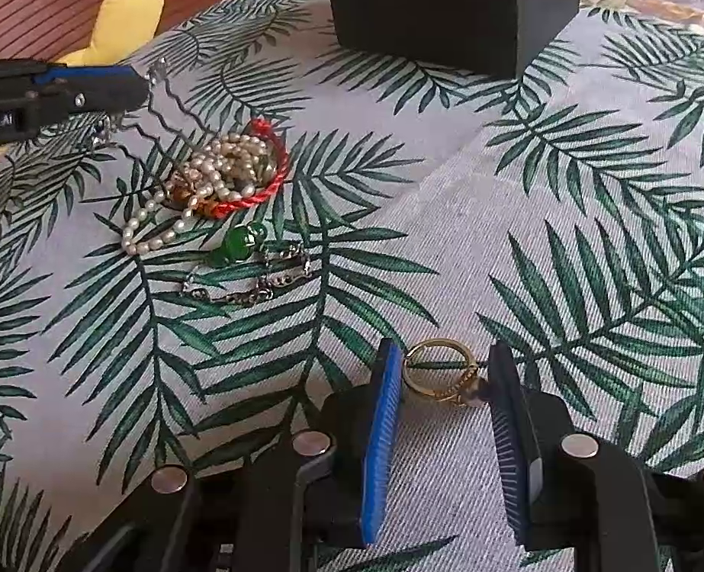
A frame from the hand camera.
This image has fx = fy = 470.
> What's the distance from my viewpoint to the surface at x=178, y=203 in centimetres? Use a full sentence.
Looking through the camera, the surface at x=178, y=203 is about 20.8cm away.
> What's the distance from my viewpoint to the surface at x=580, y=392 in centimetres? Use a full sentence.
Looking through the camera, the surface at x=580, y=392 is about 12.0cm away.
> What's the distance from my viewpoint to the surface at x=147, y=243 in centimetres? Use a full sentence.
Looking through the camera, the surface at x=147, y=243 is about 19.3cm away.
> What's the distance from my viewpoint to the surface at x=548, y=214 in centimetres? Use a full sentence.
Looking through the camera, the surface at x=548, y=214 is about 16.2cm away.
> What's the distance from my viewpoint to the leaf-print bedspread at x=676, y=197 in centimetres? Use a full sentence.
Looking through the camera, the leaf-print bedspread at x=676, y=197 is about 15.2cm away.
